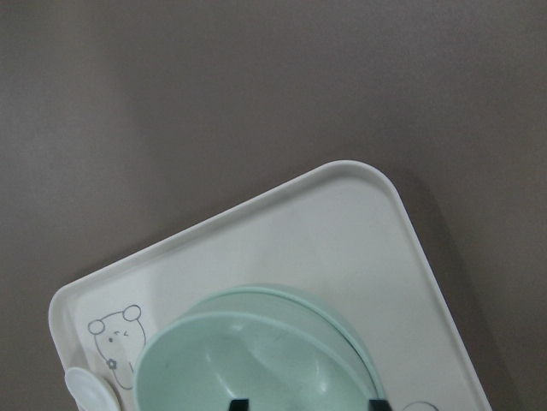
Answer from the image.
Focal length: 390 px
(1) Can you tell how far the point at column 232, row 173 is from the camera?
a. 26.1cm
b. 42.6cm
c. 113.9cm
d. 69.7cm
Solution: a
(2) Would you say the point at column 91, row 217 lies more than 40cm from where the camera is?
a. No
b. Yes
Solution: a
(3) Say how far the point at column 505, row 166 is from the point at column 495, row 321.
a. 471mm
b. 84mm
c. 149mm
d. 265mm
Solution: b
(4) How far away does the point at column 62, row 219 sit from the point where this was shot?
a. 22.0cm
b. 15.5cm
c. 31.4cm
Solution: c
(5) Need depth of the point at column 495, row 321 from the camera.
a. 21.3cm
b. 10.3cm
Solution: a
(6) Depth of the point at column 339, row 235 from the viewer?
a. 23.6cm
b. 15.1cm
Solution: a
